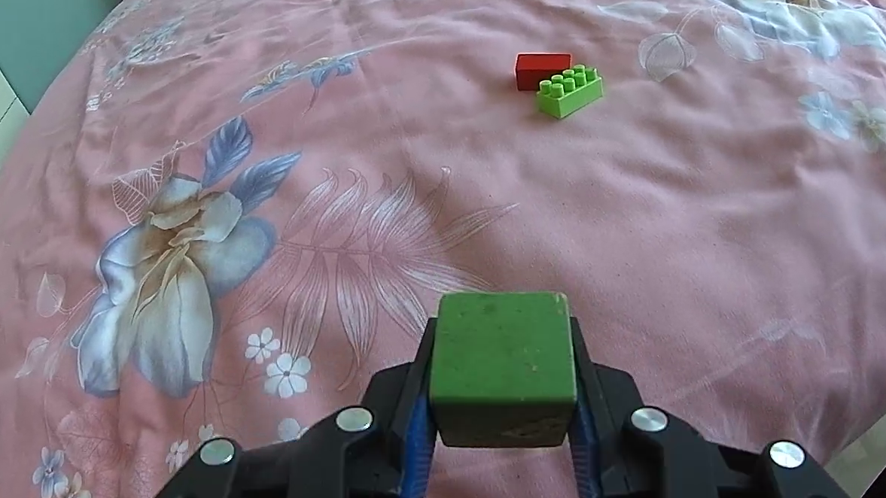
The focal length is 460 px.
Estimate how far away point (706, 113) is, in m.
0.275
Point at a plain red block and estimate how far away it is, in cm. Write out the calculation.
Location: (532, 68)
Edges: (515, 72), (561, 72)
Size in pixels = 561 - 515 = 46 px
Real size ≈ 3.3 cm
Distance = focal length * real size / size in pixels = 460 * 3.3 / 46 = 33.0 cm
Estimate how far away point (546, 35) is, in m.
0.363
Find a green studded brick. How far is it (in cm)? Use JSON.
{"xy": [574, 88], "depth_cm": 29.2}
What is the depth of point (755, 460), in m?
0.068
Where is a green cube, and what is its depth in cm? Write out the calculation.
Location: (503, 373)
Edges: (430, 370), (574, 370)
Size in pixels = 574 - 430 = 144 px
Real size ≈ 2.9 cm
Distance = focal length * real size / size in pixels = 460 * 2.9 / 144 = 9.3 cm
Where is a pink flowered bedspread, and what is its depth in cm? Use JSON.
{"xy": [231, 217], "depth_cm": 27.5}
